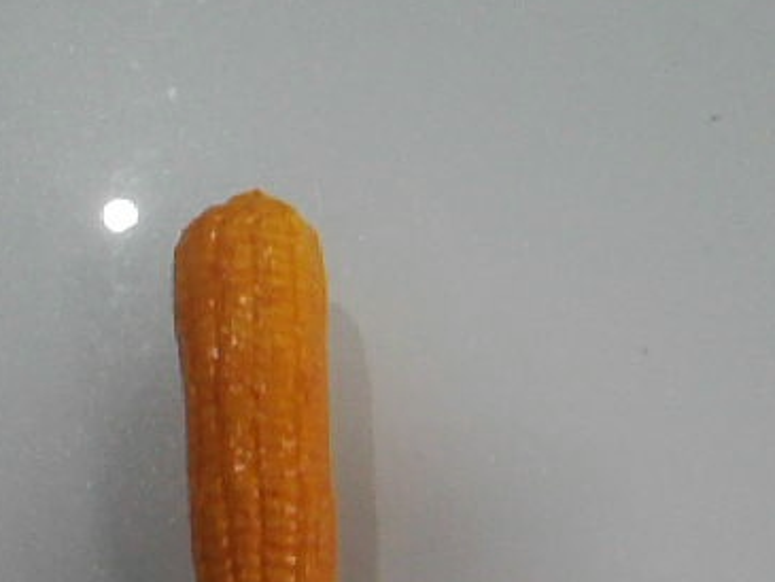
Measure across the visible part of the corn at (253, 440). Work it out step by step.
Actual size ~ 3.8 cm
Opposite edges: (187, 443), (327, 437)
Size in the image = sqrt((327 - 187)**2 + (443 - 437)**2) = 140 px
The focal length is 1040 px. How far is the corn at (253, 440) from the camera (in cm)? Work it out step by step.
Depth = focal length * actual size / size in the image = 1040 * 3.8 / 140 = 28.2 cm
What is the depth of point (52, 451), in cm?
32.0
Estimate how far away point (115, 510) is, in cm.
31.4
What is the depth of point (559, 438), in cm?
31.5
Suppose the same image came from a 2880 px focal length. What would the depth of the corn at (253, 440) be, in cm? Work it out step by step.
Depth = focal length * actual size / size in the image = 2880 * 3.8 / 140 = 78.2 cm
